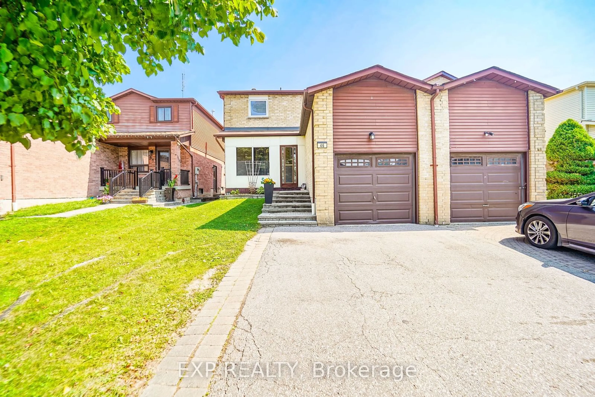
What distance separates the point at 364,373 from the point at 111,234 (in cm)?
711

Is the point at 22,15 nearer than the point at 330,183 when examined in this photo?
Yes

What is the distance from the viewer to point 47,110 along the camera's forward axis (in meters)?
2.09

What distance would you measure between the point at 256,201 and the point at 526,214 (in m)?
9.76

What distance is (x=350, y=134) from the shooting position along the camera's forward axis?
25.4ft

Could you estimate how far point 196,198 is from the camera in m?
15.3

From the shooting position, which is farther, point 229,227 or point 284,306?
point 229,227

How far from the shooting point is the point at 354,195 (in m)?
7.79

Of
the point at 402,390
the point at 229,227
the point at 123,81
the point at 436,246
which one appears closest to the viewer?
the point at 402,390

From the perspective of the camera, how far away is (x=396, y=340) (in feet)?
6.89

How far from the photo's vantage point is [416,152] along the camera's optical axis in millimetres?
7875

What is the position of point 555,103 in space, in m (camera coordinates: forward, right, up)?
(15.97, 18.01, 6.64)

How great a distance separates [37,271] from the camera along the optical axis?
3.64m

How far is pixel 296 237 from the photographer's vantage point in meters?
6.03

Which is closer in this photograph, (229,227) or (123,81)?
(123,81)

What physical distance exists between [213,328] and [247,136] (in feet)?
40.5

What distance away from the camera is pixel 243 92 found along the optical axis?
1451 centimetres

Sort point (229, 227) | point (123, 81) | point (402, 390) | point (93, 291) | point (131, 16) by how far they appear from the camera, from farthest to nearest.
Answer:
point (229, 227) > point (123, 81) > point (93, 291) > point (131, 16) > point (402, 390)

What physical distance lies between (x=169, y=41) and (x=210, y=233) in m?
4.47

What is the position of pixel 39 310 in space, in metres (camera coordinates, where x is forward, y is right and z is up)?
(2.51, -2.83, -1.23)

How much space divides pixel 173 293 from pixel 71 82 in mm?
2477

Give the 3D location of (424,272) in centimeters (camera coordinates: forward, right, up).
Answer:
(370, 205, -120)

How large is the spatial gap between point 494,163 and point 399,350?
898cm
